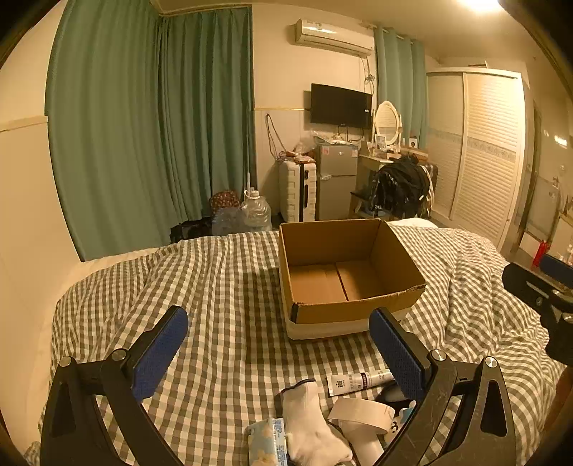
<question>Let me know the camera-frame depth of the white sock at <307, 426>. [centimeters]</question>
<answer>18.1</answer>
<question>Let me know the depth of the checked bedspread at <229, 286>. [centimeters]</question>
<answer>38.6</answer>
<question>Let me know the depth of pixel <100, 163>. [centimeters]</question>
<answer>73.2</answer>
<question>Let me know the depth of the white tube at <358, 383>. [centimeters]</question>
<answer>25.2</answer>
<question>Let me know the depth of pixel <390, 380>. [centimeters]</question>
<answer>25.0</answer>
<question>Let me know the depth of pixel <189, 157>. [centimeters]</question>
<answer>191.8</answer>
